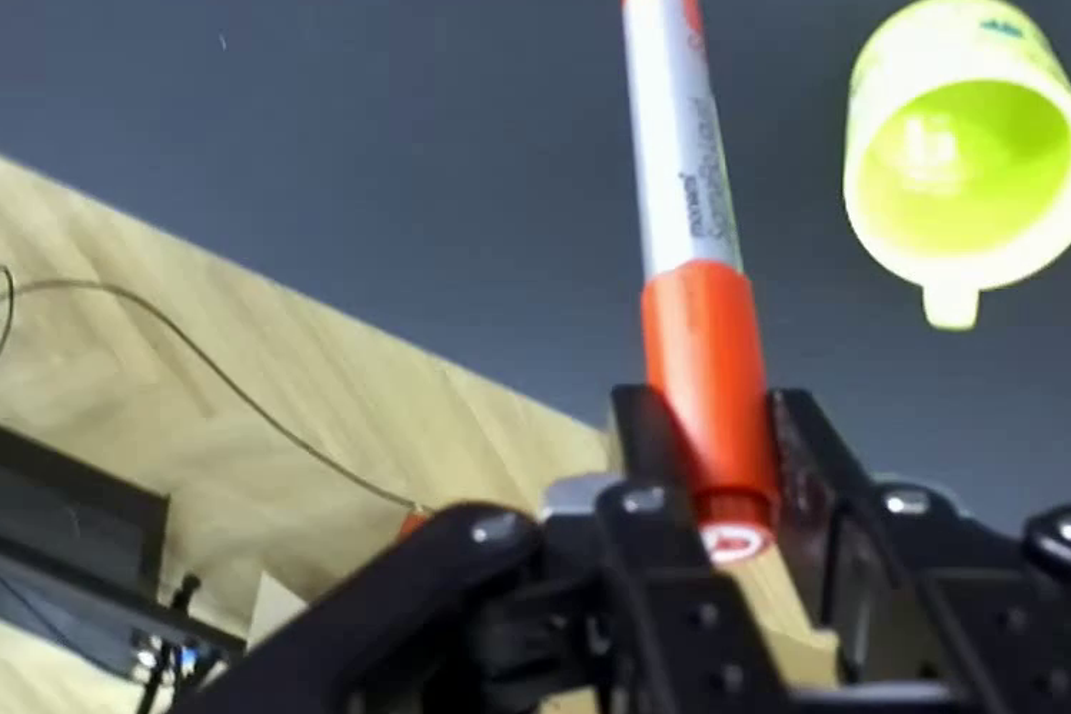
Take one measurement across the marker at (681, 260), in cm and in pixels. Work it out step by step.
Physical size ≈ 1.6 cm
Edges: (646, 266), (738, 252)
Apparent size = √((738 − 646)² + (266 − 252)²) = 93 px
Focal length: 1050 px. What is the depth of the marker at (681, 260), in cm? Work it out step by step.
Depth = focal length × physical size / apparent size = 1050 × 1.6 / 93 = 18.1 cm
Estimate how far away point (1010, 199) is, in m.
0.42
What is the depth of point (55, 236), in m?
1.59
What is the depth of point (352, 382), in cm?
159.5
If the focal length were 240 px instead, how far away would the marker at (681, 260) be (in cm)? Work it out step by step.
Depth = focal length × physical size / apparent size = 240 × 1.6 / 93 = 4.1 cm
